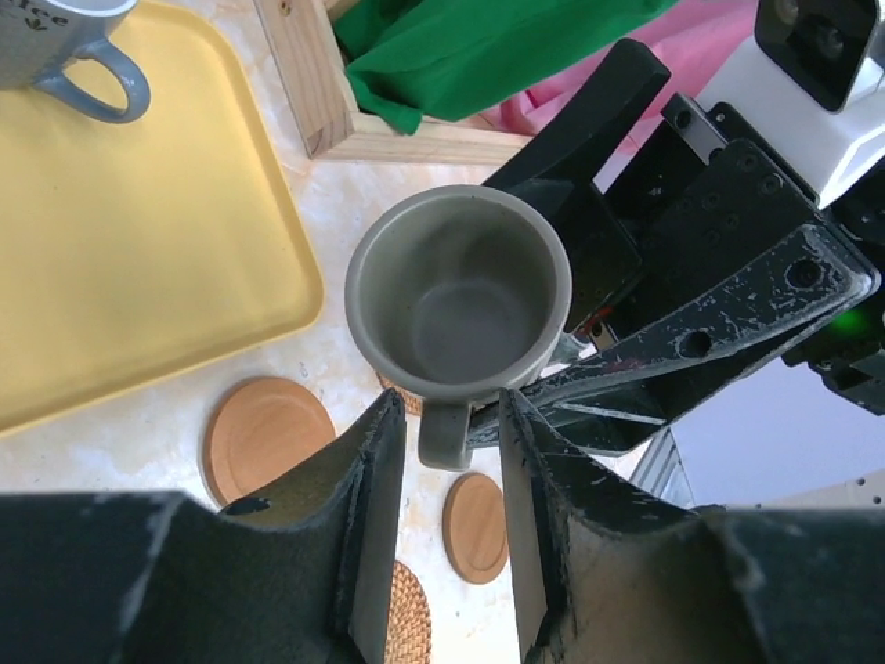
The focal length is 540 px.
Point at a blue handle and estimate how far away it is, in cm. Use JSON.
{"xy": [103, 51], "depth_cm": 23.6}
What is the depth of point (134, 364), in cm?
28.0
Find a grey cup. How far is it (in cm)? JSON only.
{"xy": [459, 284], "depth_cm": 19.2}
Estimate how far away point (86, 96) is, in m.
0.26
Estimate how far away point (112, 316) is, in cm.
27.7
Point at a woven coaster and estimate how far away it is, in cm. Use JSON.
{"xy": [407, 595], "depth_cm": 38.4}
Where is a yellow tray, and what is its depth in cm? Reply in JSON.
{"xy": [158, 256], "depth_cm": 30.4}
